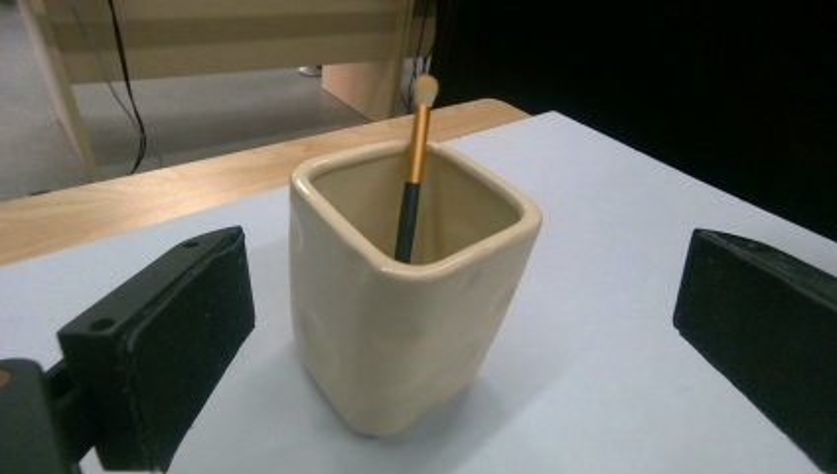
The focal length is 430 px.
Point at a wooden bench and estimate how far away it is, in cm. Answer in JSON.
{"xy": [178, 38], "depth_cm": 126.2}
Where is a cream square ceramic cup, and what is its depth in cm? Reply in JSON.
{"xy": [413, 287], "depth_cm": 13.5}
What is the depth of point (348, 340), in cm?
16.1
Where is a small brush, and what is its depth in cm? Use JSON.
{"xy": [415, 164], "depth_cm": 19.8}
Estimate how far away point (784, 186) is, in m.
0.71
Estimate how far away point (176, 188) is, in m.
0.35
